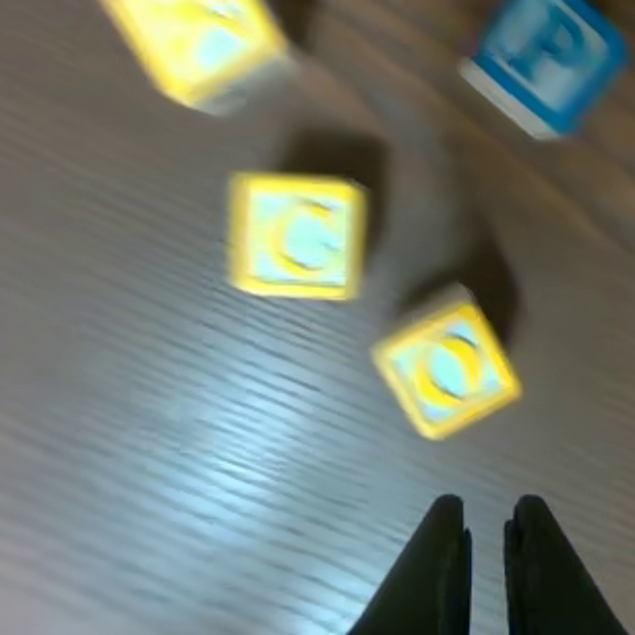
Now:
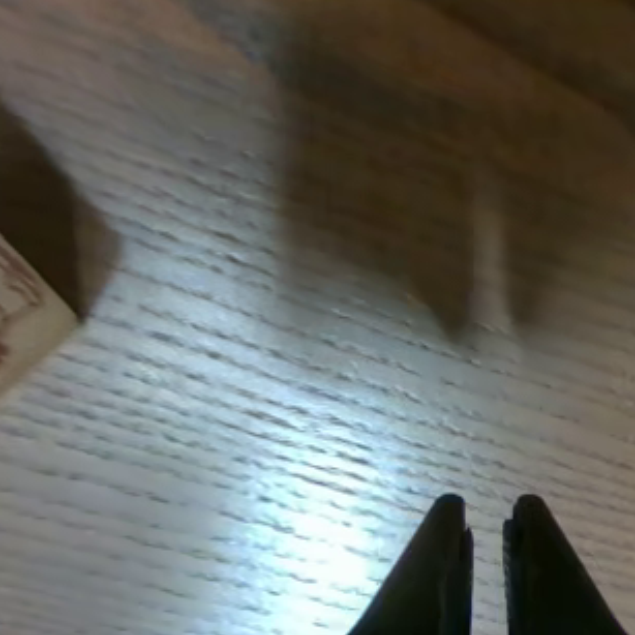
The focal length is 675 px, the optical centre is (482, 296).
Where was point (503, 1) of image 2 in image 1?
out of view
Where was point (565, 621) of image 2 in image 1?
on the gripper
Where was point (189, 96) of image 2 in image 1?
[583, 254]
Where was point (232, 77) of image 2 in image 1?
[604, 247]
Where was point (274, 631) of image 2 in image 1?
hidden
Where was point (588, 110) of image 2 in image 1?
out of view
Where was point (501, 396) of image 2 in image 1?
out of view
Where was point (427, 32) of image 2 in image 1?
out of view
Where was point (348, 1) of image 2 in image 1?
out of view
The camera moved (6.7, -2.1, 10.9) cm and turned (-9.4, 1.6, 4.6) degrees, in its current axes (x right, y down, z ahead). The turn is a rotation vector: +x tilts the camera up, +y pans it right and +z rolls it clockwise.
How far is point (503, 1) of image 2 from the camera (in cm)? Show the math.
In image 1: out of view, so can't triangulate
Depth ≈ 10.0 cm
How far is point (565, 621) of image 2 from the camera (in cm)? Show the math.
In image 1: it moves with the camera, so can't triangulate
Depth ≈ 6.3 cm
